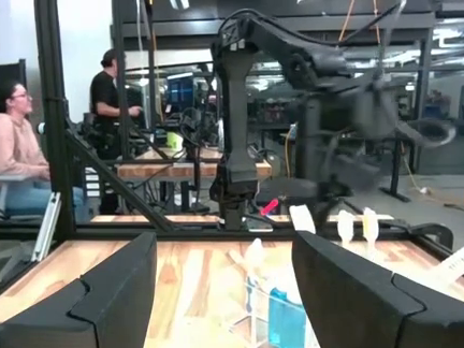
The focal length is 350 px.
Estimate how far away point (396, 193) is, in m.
4.144
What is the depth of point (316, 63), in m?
0.449
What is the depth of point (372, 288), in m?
0.072
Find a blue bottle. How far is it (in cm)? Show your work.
Location: (278, 295)
Edge pixels: (272, 344), (279, 288)
Apparent size = √((279 − 272)² + (344 − 288)²) = 56 px
Real size ≈ 6.6 cm
Depth = focal length × real size ÷ apparent size = 350 × 6.6 ÷ 56 = 41.2 cm
